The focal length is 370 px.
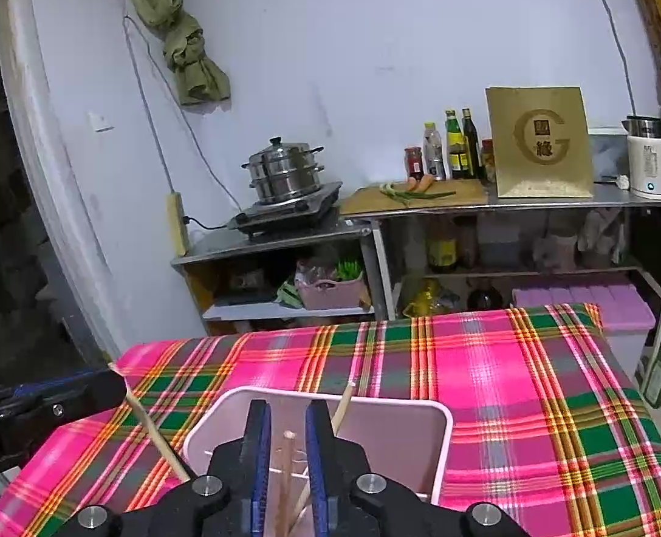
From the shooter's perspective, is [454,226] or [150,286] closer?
[150,286]

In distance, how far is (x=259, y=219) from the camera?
119.0 centimetres

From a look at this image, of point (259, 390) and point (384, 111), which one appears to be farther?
point (384, 111)

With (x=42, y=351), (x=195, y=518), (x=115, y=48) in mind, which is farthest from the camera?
(x=42, y=351)

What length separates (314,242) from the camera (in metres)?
1.11

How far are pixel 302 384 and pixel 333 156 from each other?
1.20 meters

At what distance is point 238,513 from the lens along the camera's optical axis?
2.51 inches

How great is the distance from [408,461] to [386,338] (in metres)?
0.31

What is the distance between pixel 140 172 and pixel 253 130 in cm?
55.2

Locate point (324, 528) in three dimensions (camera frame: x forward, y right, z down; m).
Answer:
(0.064, 0.000, 0.053)

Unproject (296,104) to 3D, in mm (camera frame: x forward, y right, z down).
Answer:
(1429, -120, -678)

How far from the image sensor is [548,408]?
1.023 feet

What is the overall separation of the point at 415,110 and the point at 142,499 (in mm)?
1424

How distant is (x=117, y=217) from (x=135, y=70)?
0.59 m

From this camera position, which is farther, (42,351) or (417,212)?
(42,351)

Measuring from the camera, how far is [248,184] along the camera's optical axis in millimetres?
1629

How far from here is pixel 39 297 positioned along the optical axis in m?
2.01

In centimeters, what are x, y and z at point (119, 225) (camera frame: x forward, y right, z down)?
(107.7, -67.8, -15.8)

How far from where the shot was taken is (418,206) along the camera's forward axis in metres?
1.00

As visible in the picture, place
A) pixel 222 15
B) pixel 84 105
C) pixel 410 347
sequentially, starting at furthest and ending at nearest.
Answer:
pixel 222 15
pixel 84 105
pixel 410 347

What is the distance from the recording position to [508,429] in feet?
1.00

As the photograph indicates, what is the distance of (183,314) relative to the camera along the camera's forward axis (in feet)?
4.35

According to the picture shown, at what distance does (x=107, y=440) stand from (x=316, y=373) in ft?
0.98
